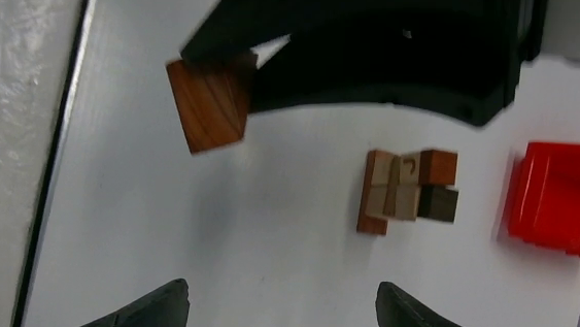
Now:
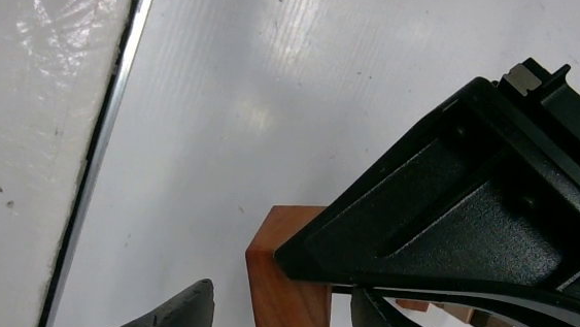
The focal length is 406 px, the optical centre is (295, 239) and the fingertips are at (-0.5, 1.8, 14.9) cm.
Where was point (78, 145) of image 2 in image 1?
[50, 95]
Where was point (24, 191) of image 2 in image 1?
[3, 137]
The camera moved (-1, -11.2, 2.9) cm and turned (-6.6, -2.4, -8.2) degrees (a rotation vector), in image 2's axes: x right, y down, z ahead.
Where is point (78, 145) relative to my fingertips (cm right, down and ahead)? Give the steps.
Match in image 1: (50, 95)
Lens distortion: small
Without the rotation = (50, 95) rotated by (6.6, 2.4, 8.2) degrees = (87, 10)
Shift in y = 10 − 145 = -135 px
Pixels from centre = 10 − 239 = -229 px
Depth = (focal length × move down − pixels from centre × move ahead) ÷ shift = (406 × (-11.2) − (-229) × 2.9) ÷ (-135) = (-4547.2 − (-664.1)) ÷ (-135) = -3883.1 ÷ (-135) = 28.8 cm
Right of the camera ≈ -15.6 cm
Down from the camera ≈ -6.7 cm
Offset = (right, down, depth) − fingertips = (-15.6, -6.7, 28.8) − (-0.5, 1.8, 14.9) = (-15.1, -8.5, 13.9) cm
Would closing now pinch that exact spot? no
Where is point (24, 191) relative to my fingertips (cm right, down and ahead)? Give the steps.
Match in image 1: (3, 137)
Lens distortion: small
Without the rotation = (3, 137) rotated by (6.6, 2.4, 8.2) degrees = (37, 49)
Shift in y = 49 − 191 = -142 px
Pixels from centre = 49 − 239 = -190 px
Depth = (focal length × move down − pixels from centre × move ahead) ÷ shift = (406 × (-11.2) − (-190) × 2.9) ÷ (-142) = (-4547.2 − (-551)) ÷ (-142) = -3996.2 ÷ (-142) = 28.1 cm
Right of the camera ≈ -19.0 cm
Down from the camera ≈ -3.4 cm
Offset = (right, down, depth) − fingertips = (-19.0, -3.4, 28.1) − (-0.5, 1.8, 14.9) = (-18.5, -5.2, 13.2) cm
Would closing now pinch that exact spot? no
